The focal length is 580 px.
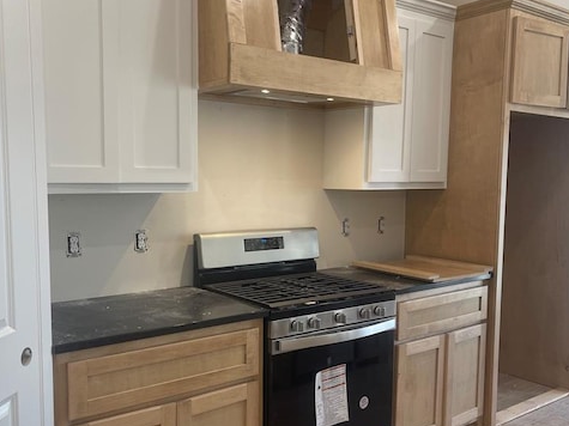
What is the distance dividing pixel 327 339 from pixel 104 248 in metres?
0.99

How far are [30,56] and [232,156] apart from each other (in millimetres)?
1248

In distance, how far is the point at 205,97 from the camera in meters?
2.57

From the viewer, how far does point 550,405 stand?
357cm

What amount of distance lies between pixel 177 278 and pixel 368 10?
146 cm

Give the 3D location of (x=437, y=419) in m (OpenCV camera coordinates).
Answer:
(0.77, 1.03, 2.89)

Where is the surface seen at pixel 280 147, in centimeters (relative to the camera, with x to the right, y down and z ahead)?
(-2, -33, 292)

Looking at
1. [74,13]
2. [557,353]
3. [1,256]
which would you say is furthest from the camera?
[557,353]

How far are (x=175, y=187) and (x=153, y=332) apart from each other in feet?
1.99

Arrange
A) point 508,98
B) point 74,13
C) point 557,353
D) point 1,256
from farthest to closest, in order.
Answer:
point 557,353 → point 508,98 → point 74,13 → point 1,256

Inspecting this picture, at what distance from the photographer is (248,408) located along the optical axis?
2153mm

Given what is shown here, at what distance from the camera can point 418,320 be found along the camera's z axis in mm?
2750

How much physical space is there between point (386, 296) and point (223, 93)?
1136mm

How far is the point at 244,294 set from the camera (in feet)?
7.80

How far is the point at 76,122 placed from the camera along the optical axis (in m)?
1.96

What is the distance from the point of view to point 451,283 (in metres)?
2.87

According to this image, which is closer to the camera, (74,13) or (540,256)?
(74,13)

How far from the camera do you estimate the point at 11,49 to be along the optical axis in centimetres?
152

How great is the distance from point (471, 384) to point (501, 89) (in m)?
1.54

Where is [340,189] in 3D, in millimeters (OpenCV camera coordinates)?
(298, -123, 3081)

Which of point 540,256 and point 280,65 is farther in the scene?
point 540,256

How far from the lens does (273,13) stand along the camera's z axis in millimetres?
2246

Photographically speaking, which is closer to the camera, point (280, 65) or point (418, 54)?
point (280, 65)
